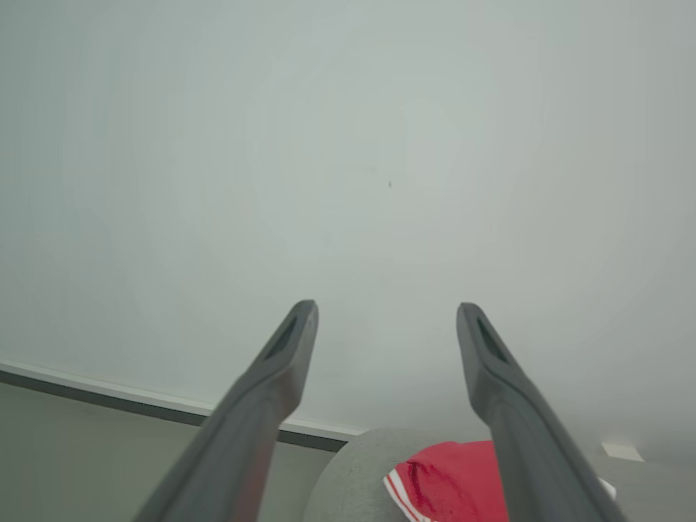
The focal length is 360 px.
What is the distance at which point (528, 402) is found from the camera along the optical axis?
67 millimetres

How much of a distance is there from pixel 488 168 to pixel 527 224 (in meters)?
0.101

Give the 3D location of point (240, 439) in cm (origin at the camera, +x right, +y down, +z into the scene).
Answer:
(-2.0, 3.4, 6.7)

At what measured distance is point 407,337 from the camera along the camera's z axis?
60.9 centimetres

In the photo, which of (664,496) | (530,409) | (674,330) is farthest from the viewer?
(674,330)

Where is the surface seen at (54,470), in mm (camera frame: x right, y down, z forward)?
(-551, 392, 675)

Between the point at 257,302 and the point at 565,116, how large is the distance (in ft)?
1.824

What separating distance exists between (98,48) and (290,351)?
26.07 inches

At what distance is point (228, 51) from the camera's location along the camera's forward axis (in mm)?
514

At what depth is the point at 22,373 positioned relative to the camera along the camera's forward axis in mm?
840

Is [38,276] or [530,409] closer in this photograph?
[530,409]

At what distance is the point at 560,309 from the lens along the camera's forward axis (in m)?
0.527

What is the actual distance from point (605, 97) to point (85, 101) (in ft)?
2.425

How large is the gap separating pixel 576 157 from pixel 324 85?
0.353 metres

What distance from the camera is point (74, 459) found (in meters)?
0.699

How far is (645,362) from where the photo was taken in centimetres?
52.2

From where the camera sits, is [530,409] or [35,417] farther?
[35,417]

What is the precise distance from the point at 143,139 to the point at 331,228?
0.314 m

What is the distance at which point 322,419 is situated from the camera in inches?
28.33

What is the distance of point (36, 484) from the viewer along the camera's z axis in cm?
64.4

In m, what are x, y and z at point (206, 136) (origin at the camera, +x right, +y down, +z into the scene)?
(-0.206, -0.183, 0.564)

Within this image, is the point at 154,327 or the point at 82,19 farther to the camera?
the point at 154,327

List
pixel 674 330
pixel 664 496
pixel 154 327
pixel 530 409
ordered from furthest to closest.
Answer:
pixel 154 327 > pixel 674 330 > pixel 664 496 > pixel 530 409
